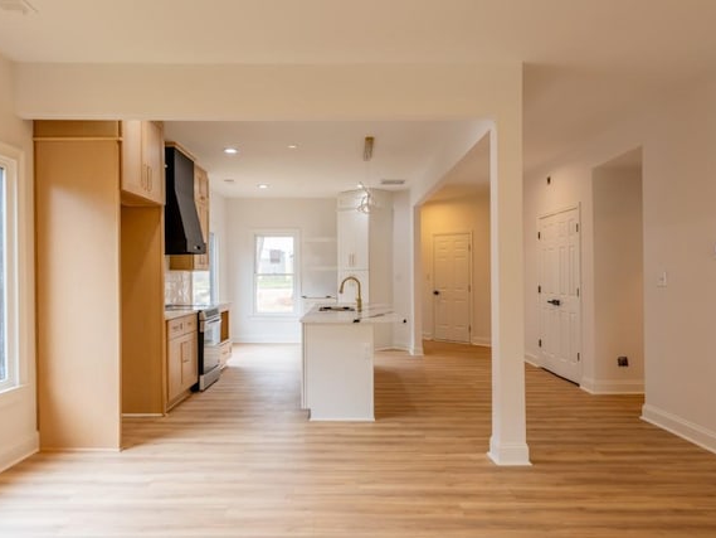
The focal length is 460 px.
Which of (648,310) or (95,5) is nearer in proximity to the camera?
(95,5)

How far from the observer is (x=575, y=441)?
141 inches

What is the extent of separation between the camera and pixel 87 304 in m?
3.35

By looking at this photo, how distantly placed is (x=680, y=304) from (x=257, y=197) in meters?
6.75

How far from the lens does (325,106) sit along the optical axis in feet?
10.4

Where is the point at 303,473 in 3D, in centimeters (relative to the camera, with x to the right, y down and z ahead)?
(-36, 134, 300)

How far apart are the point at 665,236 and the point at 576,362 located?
6.42 feet

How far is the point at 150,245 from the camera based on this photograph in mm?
4187

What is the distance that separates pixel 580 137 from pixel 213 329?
183 inches

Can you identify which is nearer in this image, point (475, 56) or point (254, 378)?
point (475, 56)

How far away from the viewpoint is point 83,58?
9.93 feet

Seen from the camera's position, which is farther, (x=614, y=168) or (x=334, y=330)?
(x=614, y=168)

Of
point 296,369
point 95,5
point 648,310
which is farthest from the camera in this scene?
point 296,369

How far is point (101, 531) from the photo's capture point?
2.30 m

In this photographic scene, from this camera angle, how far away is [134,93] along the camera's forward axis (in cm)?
310

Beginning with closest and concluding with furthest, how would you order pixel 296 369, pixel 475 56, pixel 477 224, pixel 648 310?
1. pixel 475 56
2. pixel 648 310
3. pixel 296 369
4. pixel 477 224

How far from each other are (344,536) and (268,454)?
118 cm

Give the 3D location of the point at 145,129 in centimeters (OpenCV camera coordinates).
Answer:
(-182, -120, 387)

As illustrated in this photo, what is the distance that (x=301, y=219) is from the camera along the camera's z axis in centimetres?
861

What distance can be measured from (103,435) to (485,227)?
6859 mm

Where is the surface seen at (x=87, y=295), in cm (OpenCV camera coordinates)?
(-201, 20, 335)

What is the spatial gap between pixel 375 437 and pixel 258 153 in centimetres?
345

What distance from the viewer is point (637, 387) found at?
198 inches
